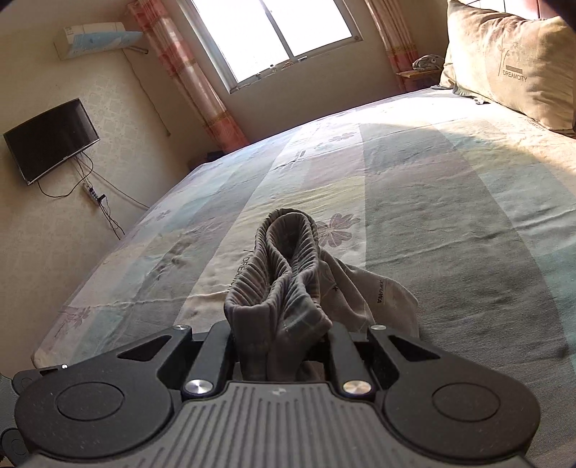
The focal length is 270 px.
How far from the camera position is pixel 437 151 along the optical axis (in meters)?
0.531

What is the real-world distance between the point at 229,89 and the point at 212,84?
0.595 feet

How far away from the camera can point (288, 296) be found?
105 millimetres

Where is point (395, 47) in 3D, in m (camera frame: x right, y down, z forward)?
(0.964, -1.667, 1.619)

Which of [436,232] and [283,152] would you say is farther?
[283,152]

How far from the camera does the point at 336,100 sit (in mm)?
2158

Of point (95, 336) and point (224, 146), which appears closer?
point (95, 336)

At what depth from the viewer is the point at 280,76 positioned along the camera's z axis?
2.165 metres

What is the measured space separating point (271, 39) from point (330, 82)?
744 mm

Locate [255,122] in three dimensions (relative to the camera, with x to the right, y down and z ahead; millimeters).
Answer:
(-251, -1247, 2485)

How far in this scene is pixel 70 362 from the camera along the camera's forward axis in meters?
0.524

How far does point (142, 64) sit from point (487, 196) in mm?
3098

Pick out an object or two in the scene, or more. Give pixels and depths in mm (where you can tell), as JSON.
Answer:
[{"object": "gathered waistband", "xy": [284, 273], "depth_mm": 119}, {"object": "pillow", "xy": [511, 61]}, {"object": "window", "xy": [281, 32]}]

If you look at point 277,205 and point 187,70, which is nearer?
point 277,205

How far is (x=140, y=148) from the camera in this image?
210.7 cm

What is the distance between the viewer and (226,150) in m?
2.558

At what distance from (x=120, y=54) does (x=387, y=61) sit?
261.3cm

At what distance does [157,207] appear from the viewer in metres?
1.391
